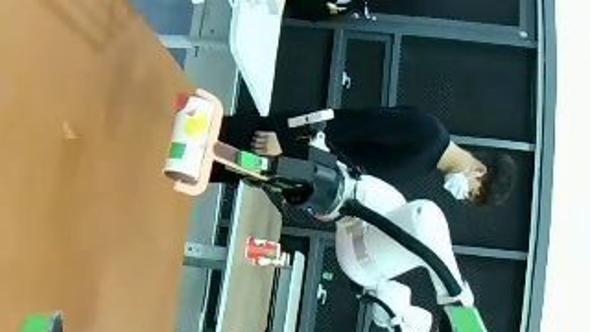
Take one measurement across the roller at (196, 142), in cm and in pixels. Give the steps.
Physical span: about 13.1 cm
Edge pixels: (187, 193), (206, 92)
Apparent span = sqrt((206 - 187)^2 + (193 - 92)^2) = 103 px
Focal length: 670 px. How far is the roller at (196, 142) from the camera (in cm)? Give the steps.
Depth = focal length * physical span / apparent span = 670 * 13.1 / 103 = 85.2 cm
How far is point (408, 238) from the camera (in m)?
0.945
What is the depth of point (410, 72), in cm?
360.4
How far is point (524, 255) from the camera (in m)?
3.255
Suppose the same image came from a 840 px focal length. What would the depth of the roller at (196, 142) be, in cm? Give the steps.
Depth = focal length * physical span / apparent span = 840 * 13.1 / 103 = 106.8 cm
